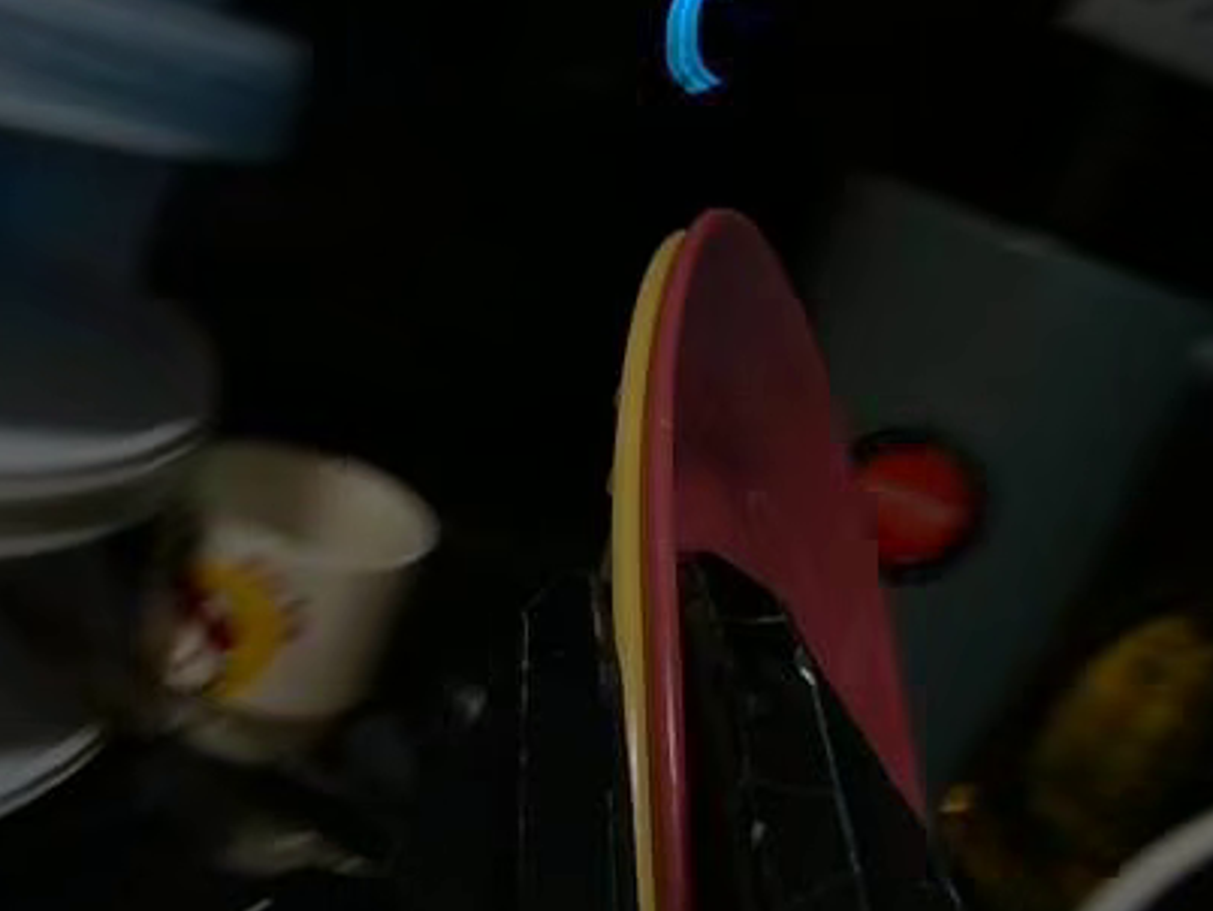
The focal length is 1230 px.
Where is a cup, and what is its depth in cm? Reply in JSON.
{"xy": [294, 556], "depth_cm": 35.5}
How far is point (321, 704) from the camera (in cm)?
38.1
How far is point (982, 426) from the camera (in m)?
0.34
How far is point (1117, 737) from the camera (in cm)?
45.7
